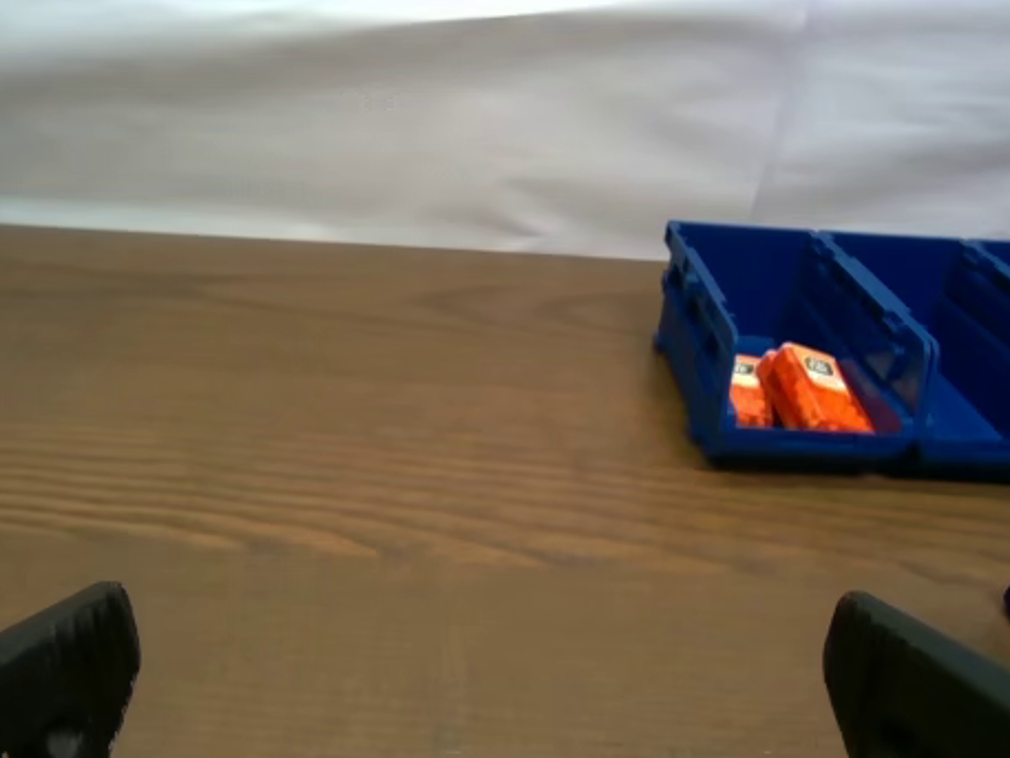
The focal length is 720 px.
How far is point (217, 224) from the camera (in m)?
0.608
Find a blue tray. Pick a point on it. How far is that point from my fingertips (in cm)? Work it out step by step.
Where the fingertips would meet: pixel (468, 636), depth: about 9.6 cm
Blue tray: pixel (763, 283), depth: about 47.3 cm
Ahead = object depth - fingertip depth = 47.3 - 9.6 = 37.7 cm
Right of the fingertips: about 19.6 cm
Down from the fingertips: about -9.3 cm
Total distance = sqrt(ahead^2 + right^2 + down^2) = sqrt(37.7^2 + 19.6^2 + (-9.3)^2) = 43.5 cm
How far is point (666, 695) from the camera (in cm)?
26.8
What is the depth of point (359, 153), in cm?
56.8
